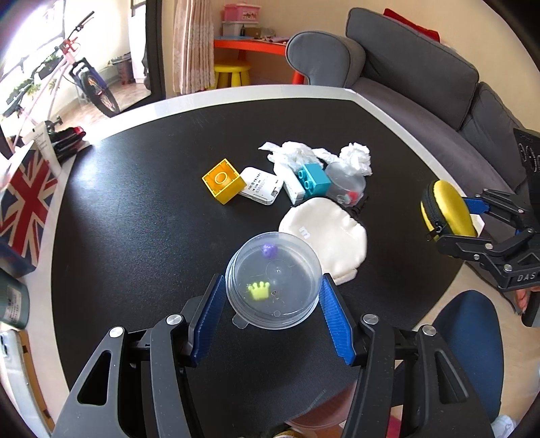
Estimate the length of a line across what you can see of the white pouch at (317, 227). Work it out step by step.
Physical size ≈ 8.0 cm
Edge pixels: (294, 207), (359, 264)
Size in the image = √((359 - 294)² + (264 - 207)²) = 86 px
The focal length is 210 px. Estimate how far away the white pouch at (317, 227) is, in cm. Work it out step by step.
Distance = focal length · physical size / size in the image = 210 · 8.0 / 86 = 19.5 cm
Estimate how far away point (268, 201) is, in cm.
20.8
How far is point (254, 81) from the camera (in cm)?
139.6
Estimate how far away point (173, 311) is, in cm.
14.6
